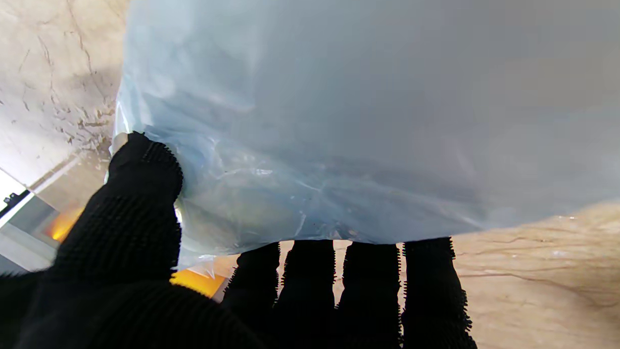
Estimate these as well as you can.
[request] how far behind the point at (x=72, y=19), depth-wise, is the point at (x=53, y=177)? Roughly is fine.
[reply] around 31 centimetres
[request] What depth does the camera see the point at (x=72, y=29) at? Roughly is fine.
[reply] around 18 centimetres
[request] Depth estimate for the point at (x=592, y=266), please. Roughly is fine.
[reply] around 16 centimetres
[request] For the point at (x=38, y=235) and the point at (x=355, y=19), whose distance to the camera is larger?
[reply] the point at (x=38, y=235)
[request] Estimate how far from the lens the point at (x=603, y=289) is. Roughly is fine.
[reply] around 17 centimetres
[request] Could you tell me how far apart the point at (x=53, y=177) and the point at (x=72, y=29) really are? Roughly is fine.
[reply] around 45 centimetres
